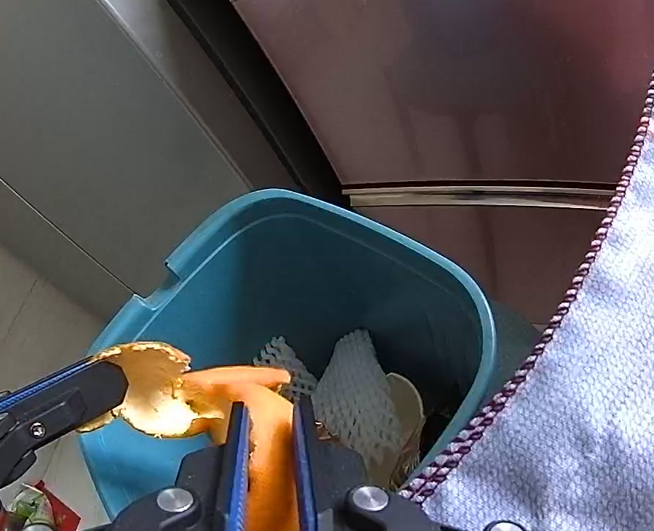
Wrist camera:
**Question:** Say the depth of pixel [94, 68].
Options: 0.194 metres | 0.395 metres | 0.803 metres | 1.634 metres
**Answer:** 0.395 metres

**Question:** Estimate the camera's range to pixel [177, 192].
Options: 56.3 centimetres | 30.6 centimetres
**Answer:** 56.3 centimetres

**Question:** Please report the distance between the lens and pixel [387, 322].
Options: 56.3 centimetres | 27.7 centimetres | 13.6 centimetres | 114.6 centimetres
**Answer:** 27.7 centimetres

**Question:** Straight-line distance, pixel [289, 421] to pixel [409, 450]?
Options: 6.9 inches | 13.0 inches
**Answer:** 6.9 inches

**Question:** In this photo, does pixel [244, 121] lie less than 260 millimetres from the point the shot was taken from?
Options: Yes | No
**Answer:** No

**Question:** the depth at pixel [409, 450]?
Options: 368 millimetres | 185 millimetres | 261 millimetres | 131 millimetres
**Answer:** 261 millimetres

